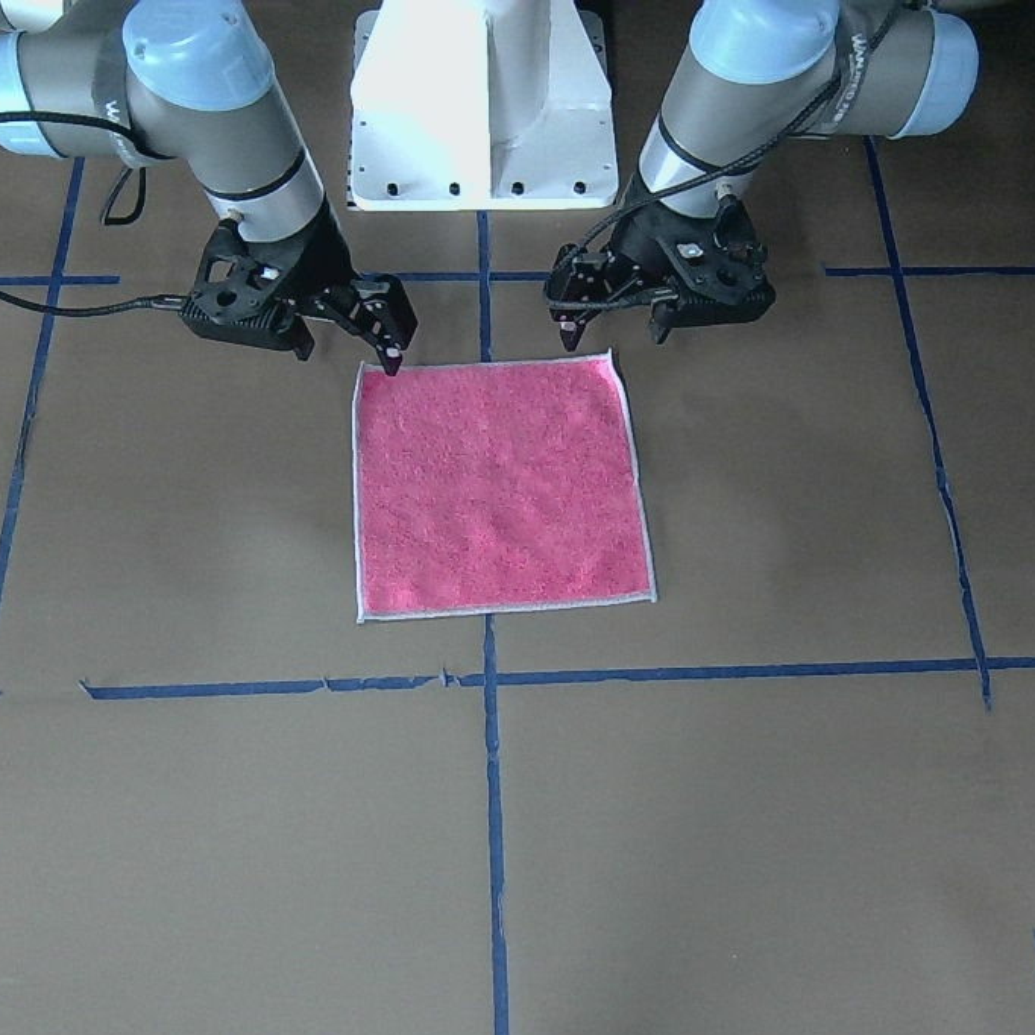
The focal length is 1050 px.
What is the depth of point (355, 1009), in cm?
73.2
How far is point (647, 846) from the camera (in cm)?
78.9
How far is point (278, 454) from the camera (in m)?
0.913
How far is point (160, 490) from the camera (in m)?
0.888
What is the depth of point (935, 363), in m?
0.977
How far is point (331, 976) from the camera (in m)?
0.745
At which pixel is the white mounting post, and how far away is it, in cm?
(454, 103), 100.4 cm
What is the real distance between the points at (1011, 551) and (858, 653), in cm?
17.5
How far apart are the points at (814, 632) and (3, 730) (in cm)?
64.3
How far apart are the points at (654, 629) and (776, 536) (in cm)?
13.8
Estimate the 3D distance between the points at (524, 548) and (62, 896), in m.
0.432
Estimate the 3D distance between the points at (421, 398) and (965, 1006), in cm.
64.7
